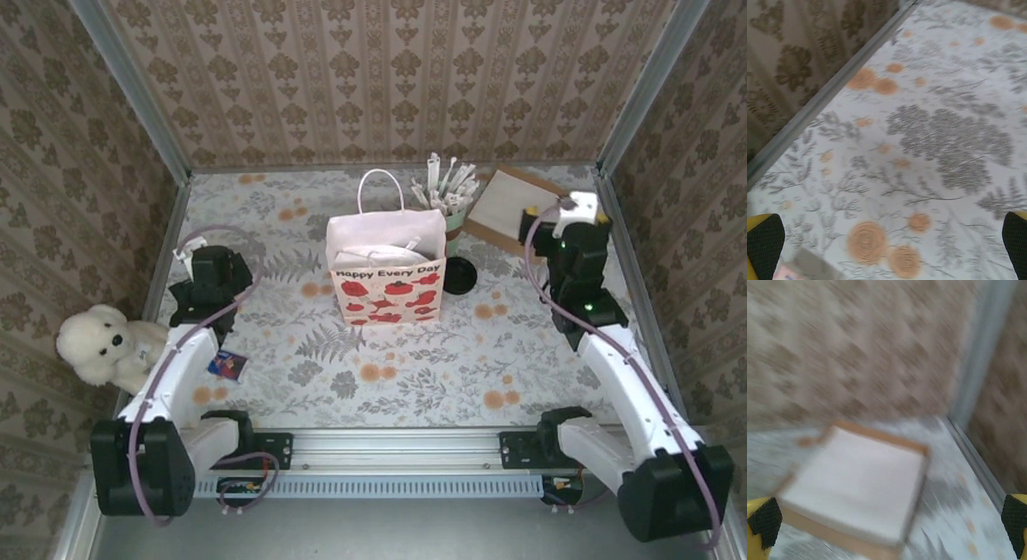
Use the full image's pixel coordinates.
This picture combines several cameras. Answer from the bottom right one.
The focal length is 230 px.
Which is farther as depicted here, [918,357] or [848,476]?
[918,357]

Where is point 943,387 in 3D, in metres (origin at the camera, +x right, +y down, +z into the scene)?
(0.149, -0.086, 0.593)

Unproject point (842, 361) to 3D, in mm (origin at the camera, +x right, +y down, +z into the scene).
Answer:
(-97, -127, 496)

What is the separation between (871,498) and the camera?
0.360m

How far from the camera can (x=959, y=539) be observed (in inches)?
14.04

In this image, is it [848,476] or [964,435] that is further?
[964,435]

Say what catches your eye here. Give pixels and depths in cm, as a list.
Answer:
- blurred wooden tray (858, 484): 37.9 cm

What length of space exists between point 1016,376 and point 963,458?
197 mm

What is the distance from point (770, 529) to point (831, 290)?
42.8cm

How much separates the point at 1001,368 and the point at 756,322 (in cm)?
48.3

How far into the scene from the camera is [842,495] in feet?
1.187

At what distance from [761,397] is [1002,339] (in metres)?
0.529

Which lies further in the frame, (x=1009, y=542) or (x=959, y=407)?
(x=959, y=407)

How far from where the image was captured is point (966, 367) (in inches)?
21.56

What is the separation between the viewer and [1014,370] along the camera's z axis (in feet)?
1.401

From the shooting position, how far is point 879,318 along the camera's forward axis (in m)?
0.456

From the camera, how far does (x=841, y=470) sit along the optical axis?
40.2 centimetres

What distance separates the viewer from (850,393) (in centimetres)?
54.8
